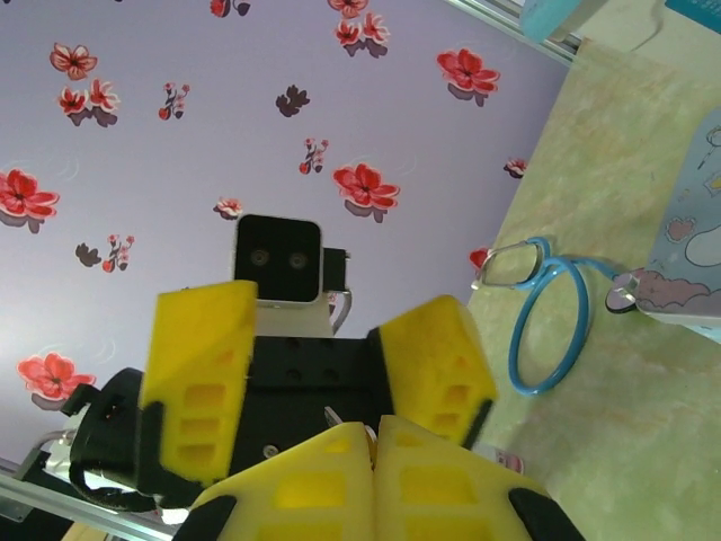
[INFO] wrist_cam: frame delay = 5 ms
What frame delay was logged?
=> The logged frame delay was 5 ms.
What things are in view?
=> Yellow grippers, camera-like device, blue ring strap, patterned case, floral wall, green surface
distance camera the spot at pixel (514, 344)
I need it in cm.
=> 49.4
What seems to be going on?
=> Two yellow grippers meeting, perhaps a handover
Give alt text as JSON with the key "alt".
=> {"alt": "Yellow robot gripper fingers in front of a floral wall, beside a green marbled surface"}
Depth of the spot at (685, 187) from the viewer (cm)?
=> 24.4
